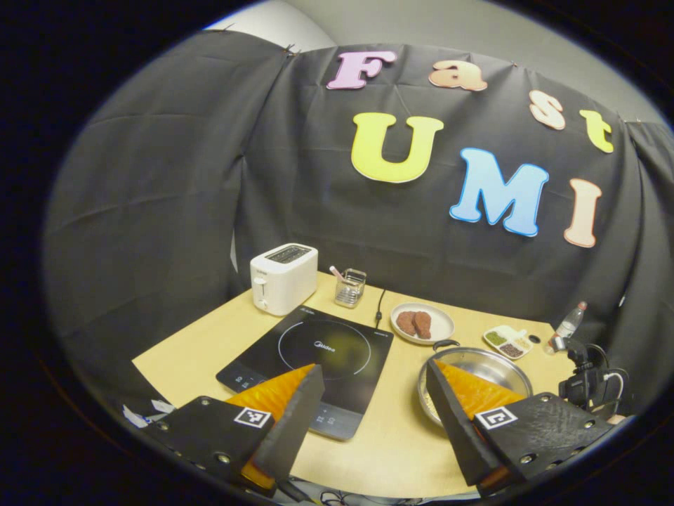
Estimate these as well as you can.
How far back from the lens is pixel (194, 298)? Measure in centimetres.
77.9 centimetres
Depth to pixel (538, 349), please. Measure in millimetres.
459 millimetres
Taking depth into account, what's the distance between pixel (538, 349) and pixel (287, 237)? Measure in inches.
45.0 inches
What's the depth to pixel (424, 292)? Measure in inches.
32.5 inches
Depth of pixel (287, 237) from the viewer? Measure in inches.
39.2 inches
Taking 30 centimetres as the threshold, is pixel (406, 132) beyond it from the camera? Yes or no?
Yes
